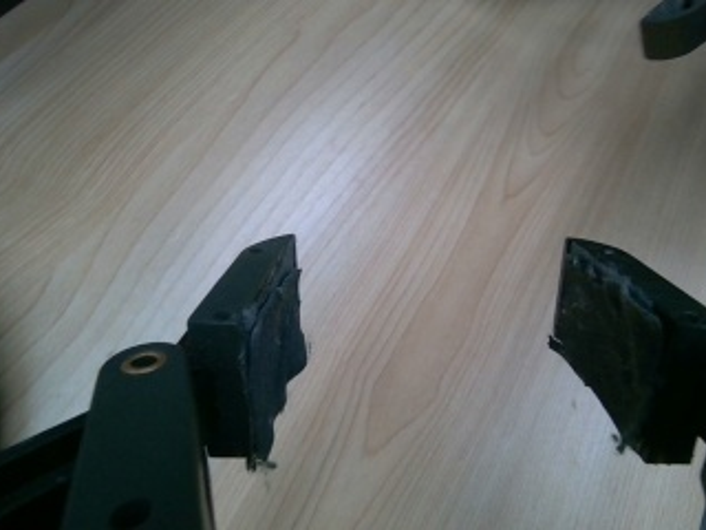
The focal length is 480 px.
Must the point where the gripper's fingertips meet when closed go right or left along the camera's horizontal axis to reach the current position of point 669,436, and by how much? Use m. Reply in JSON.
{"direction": "right", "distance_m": 0.034}

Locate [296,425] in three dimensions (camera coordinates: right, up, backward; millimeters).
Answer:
(-20, -57, -171)

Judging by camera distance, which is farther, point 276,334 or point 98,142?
point 98,142

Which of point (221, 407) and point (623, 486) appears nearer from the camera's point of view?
point (221, 407)

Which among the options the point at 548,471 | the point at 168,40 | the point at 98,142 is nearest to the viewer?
the point at 548,471

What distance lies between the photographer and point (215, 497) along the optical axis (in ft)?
0.523

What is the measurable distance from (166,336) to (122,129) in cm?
9.1

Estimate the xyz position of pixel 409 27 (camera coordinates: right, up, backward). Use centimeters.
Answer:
(3.0, 12.5, -24.9)

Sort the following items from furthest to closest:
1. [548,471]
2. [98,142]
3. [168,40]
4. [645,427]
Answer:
[168,40]
[98,142]
[548,471]
[645,427]

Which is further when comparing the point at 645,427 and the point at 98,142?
the point at 98,142

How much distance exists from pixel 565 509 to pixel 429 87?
195 millimetres

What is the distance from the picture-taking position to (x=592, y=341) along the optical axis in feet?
0.295

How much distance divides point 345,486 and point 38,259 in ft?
0.449

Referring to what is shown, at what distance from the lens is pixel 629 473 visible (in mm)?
181

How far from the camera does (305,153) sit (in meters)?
0.212

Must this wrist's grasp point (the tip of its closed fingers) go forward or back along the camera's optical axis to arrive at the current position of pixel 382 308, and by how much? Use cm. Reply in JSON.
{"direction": "forward", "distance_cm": 7.9}

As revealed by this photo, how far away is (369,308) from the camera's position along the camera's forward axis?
0.191 metres

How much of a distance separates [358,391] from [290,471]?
36mm

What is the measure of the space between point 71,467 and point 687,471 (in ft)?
0.715

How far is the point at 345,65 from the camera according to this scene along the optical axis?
9.21 inches

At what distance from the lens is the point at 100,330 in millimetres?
174

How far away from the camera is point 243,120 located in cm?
21.4

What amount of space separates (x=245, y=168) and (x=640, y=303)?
16.6 centimetres

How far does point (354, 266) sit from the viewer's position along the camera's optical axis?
196 millimetres

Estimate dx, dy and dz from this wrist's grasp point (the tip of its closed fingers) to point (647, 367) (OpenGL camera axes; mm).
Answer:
(30, -9, 39)

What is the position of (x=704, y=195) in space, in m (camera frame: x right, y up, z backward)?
(0.185, 0.037, -0.239)

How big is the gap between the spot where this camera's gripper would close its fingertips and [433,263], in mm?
91
